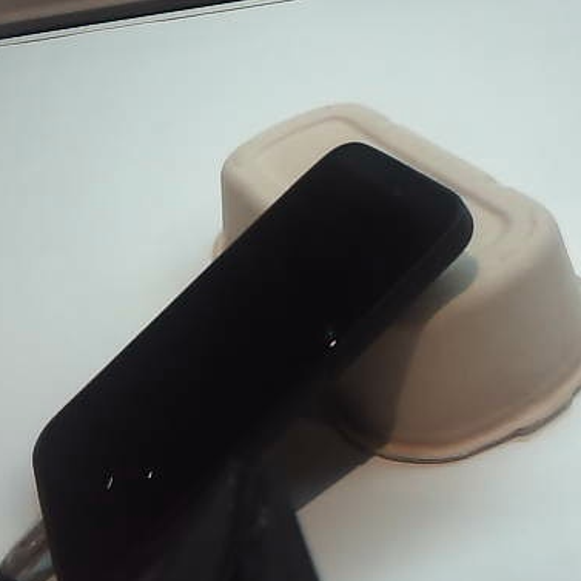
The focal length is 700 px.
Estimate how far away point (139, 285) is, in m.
0.340
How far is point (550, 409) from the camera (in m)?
0.236
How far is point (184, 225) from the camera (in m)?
0.373
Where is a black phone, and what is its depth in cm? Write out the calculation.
Location: (364, 231)
Edges: (51, 555), (412, 169)
Apparent span = sqrt((412 - 51)^2 + (555 - 169)^2) = 529 px
Real span ≈ 16.1 cm
Depth = focal length * real span / apparent span = 700 * 16.1 / 529 = 21.3 cm
